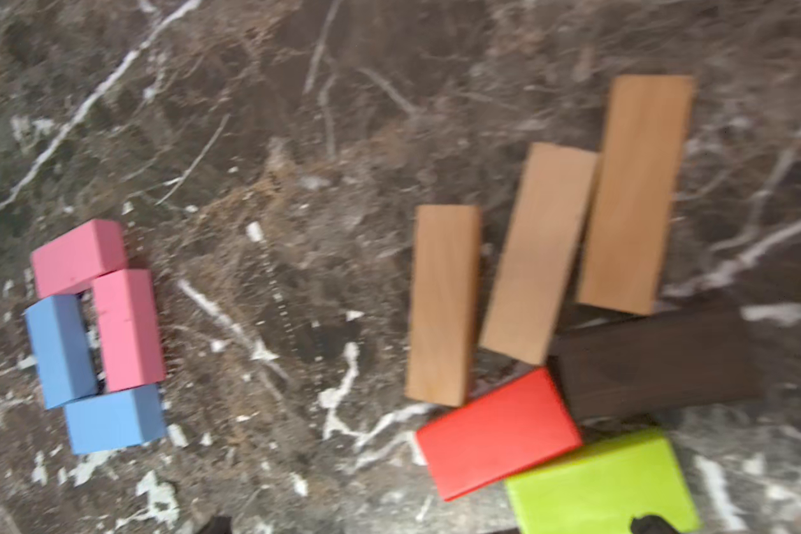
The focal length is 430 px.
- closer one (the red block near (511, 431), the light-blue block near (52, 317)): red block
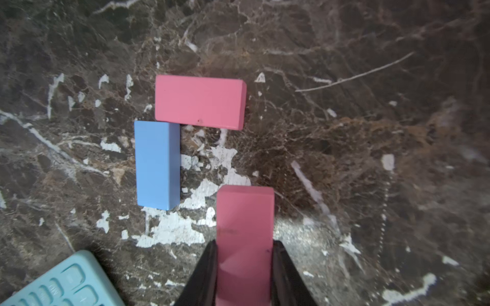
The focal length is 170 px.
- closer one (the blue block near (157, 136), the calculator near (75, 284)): blue block
